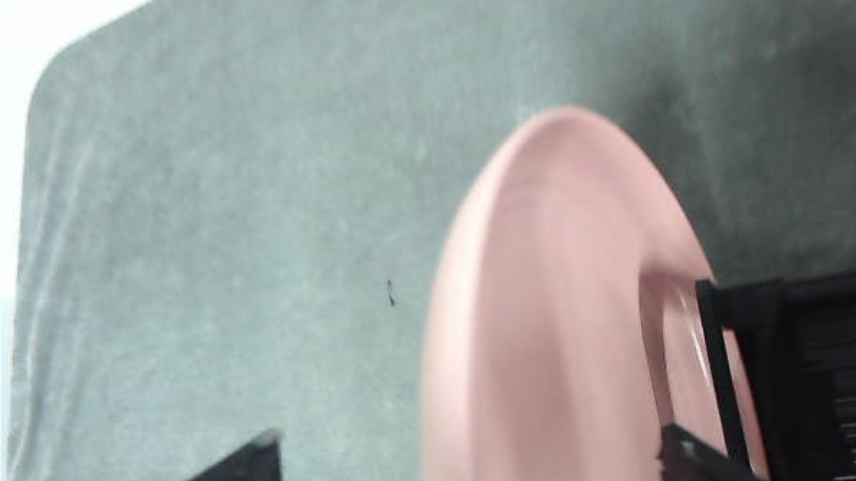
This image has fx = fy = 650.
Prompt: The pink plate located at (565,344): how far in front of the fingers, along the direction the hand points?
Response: 0.088 m.

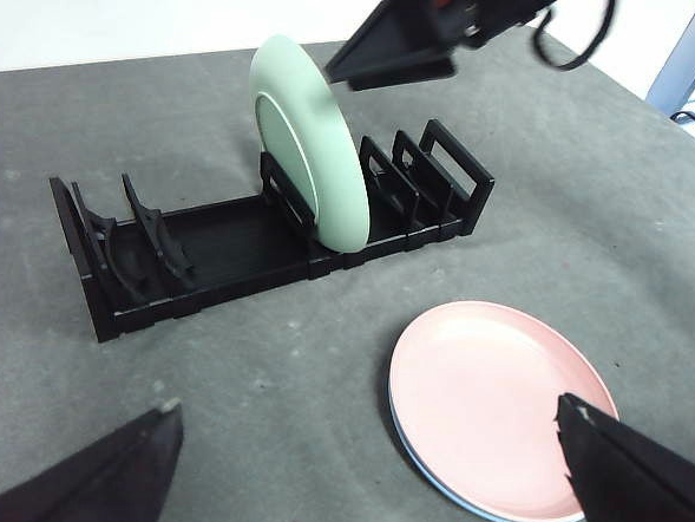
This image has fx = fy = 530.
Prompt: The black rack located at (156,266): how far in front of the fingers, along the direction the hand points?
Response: 0.353 m.

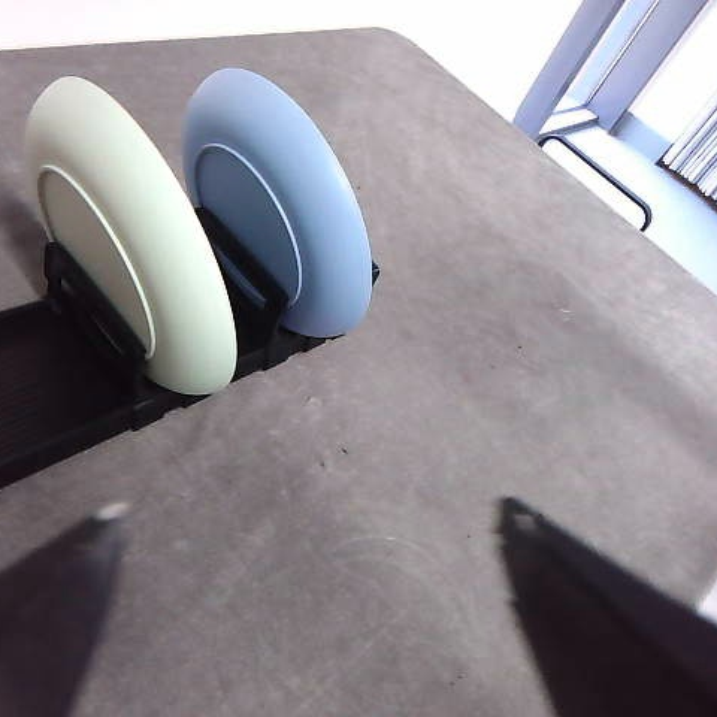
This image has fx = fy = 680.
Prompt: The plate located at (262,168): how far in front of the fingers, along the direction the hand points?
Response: 0.322 m.

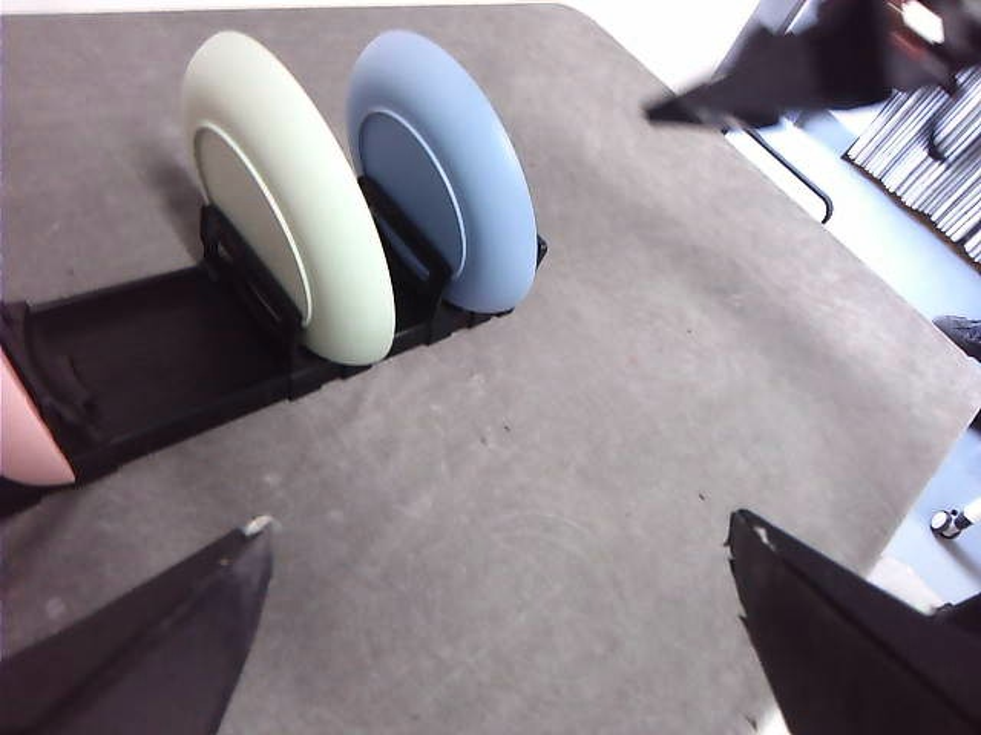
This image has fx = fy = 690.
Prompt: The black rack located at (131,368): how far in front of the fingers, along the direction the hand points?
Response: 0.293 m.

